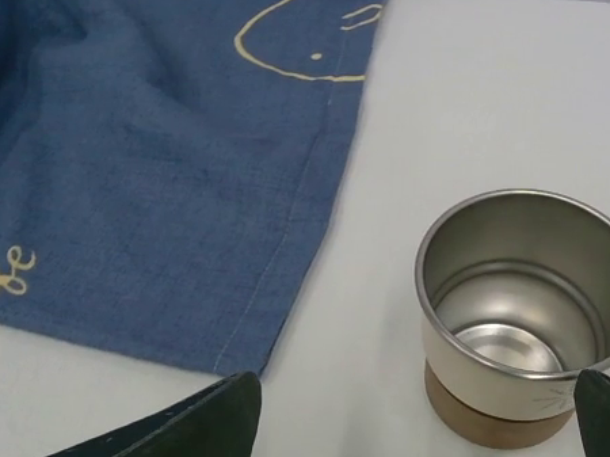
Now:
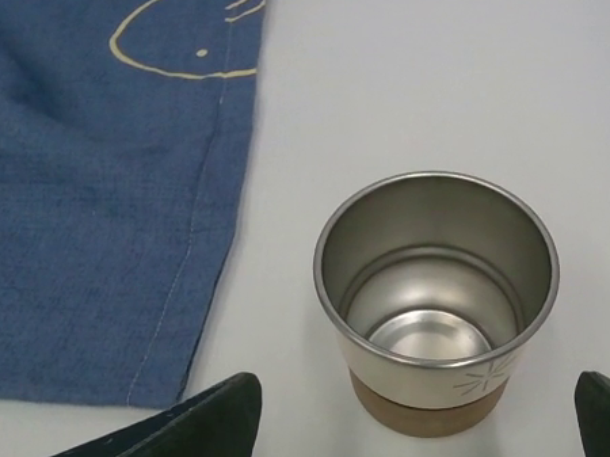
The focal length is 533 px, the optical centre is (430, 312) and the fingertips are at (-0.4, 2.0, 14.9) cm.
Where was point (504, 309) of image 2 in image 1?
[586, 335]
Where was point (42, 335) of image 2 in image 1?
[146, 298]
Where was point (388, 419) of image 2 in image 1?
[456, 423]
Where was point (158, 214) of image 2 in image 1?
[261, 200]
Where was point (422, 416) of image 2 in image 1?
[493, 425]
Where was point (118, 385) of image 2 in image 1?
[208, 354]
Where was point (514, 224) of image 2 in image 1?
out of view
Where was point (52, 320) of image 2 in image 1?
[156, 285]
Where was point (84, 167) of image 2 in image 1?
[202, 150]
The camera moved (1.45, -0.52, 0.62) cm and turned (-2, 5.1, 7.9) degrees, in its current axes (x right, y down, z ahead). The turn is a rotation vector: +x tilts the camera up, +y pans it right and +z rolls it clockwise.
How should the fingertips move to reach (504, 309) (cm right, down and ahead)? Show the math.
Match in image 1: (586, 335)
Lens distortion: small
With the camera's turn undone = (586, 335) rotated by (2, -5.1, -7.9) degrees = (536, 298)
Disparity in x = 536 - 504 = 32 px
Pixels from centre = 536 - 430 = 106 px
Depth = (focal length · move right - pixels from centre · move ahead) / disparity = (533 · 1.45 - 106 · 0.62) / 32 = (772.85 - 65.72) / 32 = 707.13 / 32 = 22.1 cm
Right of the camera = (x - centre x) · depth / focal length = (504 - 430) · 22.1 / 533 = 3.1 cm
Down from the camera = (y - centre y) · depth / focal length = (309 - 312) · 22.1 / 533 = -0.1 cm
Offset = (right, down, depth) - fingertips = (3.1, -0.1, 22.1) - (-0.4, 2.0, 14.9) = (3.5, -2.1, 7.2) cm
Would the fingertips close on that exact spot? no
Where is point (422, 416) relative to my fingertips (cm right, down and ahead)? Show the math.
Match in image 1: (493, 425)
Lens distortion: small
With the camera's turn undone = (493, 425) rotated by (2, -5.1, -7.9) degrees = (459, 399)
Disparity in x = 459 - 422 = 37 px
Pixels from centre = 459 - 430 = 29 px
Depth = (focal length · move right - pixels from centre · move ahead) / disparity = (533 · 1.45 - 29 · 0.62) / 37 = (772.85 - 17.98) / 37 = 754.87 / 37 = 20.4 cm
Right of the camera = (x - centre x) · depth / focal length = (422 - 430) · 20.4 / 533 = -0.3 cm
Down from the camera = (y - centre y) · depth / focal length = (416 - 312) · 20.4 / 533 = 4.0 cm
Offset = (right, down, depth) - fingertips = (-0.3, 4.0, 20.4) - (-0.4, 2.0, 14.9) = (0.1, 2.0, 5.5) cm
Would the fingertips close on that exact spot? no
